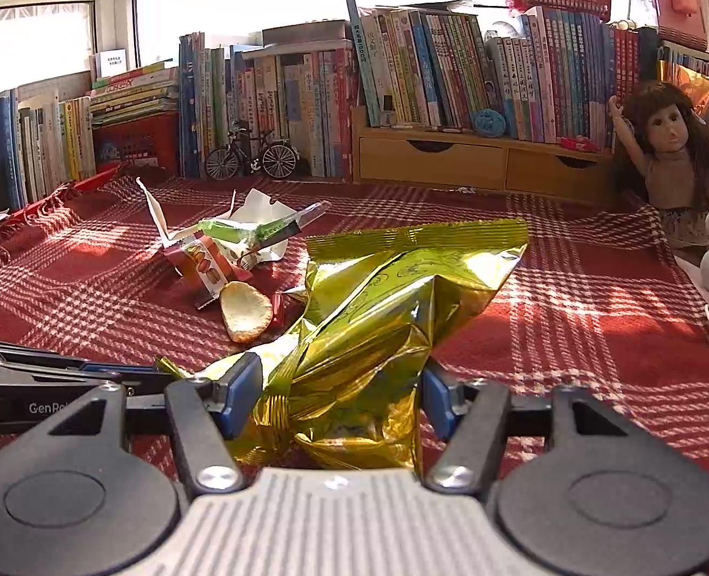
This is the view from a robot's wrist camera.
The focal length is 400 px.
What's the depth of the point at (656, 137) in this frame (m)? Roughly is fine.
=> 0.41 m
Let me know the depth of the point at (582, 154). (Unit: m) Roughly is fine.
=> 0.54 m
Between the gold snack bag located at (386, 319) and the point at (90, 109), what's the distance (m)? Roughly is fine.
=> 0.88 m
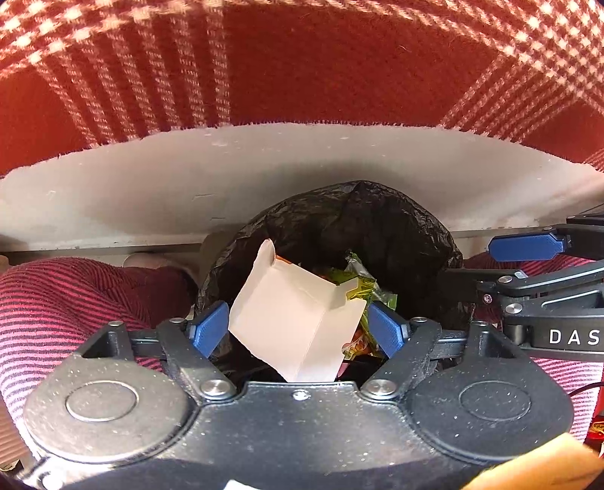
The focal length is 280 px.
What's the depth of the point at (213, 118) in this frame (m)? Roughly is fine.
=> 0.13 m
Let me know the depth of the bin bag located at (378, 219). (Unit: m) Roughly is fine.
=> 0.30 m
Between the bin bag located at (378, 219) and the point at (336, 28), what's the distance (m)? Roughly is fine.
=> 0.23 m
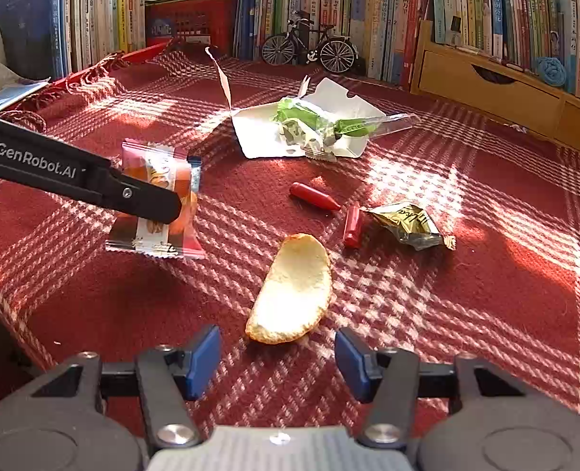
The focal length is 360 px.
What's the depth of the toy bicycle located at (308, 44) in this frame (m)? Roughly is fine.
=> 0.60 m
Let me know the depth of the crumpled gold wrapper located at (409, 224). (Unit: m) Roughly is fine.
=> 0.23 m
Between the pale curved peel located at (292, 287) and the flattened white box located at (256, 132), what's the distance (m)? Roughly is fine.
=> 0.21 m
